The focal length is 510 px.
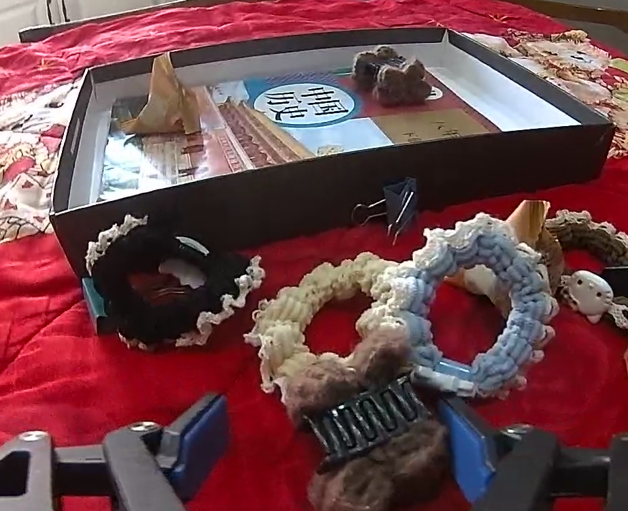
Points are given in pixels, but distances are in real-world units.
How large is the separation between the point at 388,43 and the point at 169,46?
0.239m

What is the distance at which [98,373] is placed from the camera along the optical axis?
0.181m

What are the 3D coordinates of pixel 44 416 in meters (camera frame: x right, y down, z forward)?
(-0.102, 0.059, 0.165)

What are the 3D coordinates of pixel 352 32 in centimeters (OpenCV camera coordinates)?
(3.1, -19.2, 40.6)

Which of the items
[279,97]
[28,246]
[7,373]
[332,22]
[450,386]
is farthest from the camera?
[332,22]

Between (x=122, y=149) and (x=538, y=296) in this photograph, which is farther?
(x=122, y=149)

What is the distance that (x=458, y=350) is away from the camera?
18.9cm

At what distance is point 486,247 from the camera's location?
0.557ft

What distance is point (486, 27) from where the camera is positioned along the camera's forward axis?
569 mm

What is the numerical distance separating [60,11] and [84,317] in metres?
1.767

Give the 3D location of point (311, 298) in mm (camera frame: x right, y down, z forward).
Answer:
(-1, 17, 197)

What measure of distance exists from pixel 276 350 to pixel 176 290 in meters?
0.068

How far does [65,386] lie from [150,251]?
2.62 inches

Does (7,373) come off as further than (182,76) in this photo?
No

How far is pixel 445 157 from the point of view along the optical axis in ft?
0.802

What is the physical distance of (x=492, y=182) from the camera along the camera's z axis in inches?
10.44

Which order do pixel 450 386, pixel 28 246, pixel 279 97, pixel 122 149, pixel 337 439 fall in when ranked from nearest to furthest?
pixel 337 439 → pixel 450 386 → pixel 28 246 → pixel 122 149 → pixel 279 97

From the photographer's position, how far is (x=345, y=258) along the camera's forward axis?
234mm

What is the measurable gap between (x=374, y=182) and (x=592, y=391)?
0.450 ft

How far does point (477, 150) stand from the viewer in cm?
24.8

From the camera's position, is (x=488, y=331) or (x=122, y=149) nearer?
(x=488, y=331)

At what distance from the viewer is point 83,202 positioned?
0.831 ft

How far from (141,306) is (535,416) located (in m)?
0.154
